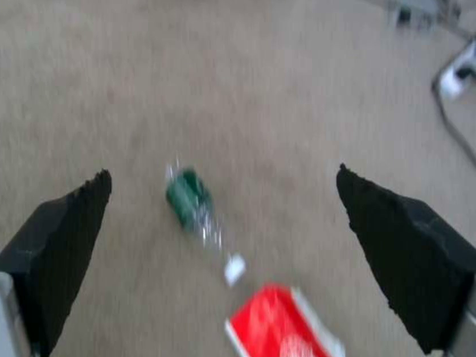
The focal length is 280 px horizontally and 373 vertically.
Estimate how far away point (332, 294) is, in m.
0.437
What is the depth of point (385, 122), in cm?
67.0
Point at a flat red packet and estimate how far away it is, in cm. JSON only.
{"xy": [279, 332], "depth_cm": 36.4}
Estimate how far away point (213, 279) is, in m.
0.427
